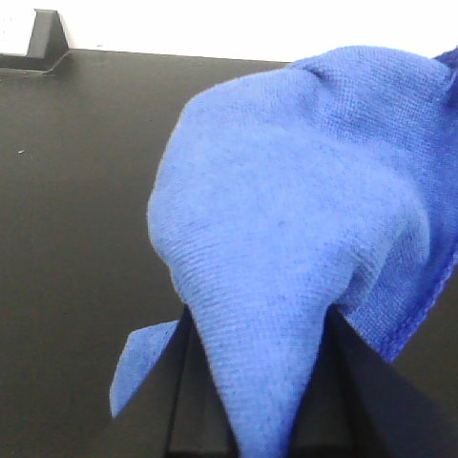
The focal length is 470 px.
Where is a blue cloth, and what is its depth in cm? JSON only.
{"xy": [318, 181], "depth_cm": 11.0}
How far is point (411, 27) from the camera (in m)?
0.767
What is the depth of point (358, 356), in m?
0.087
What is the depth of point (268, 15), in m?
0.773
